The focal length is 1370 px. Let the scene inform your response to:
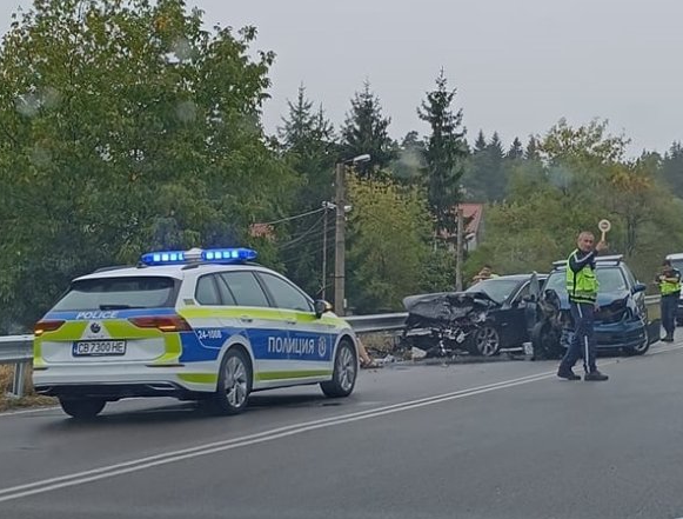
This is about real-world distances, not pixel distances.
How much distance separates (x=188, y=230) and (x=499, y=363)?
53.2 ft

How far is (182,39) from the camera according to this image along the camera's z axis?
128 feet

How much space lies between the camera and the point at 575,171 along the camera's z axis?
66.8m

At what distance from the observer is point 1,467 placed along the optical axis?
33.3 feet

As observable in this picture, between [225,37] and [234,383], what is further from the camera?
[225,37]

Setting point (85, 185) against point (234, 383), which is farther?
point (85, 185)

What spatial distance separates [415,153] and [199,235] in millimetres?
41823

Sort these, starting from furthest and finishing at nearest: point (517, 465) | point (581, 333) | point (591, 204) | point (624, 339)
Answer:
point (591, 204), point (624, 339), point (581, 333), point (517, 465)

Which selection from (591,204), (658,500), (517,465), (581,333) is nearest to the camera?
(658,500)

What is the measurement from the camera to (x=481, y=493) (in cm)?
834

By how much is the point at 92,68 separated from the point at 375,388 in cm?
2326

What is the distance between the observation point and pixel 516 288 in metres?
23.5

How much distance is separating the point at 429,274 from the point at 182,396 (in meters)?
58.1

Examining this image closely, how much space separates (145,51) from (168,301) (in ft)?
86.5

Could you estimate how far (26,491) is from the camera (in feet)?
29.4

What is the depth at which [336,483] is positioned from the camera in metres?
8.91

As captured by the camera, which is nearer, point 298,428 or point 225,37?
point 298,428

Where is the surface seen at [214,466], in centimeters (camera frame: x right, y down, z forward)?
(-90, 147, 980)

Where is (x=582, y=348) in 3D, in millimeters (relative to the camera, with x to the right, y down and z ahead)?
(3039, 1125, 17192)

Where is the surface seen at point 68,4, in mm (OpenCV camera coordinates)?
(-7718, -7225, 39751)

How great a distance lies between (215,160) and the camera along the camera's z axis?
38393 millimetres

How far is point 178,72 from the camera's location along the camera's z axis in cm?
3841

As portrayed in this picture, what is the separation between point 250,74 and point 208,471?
1203 inches
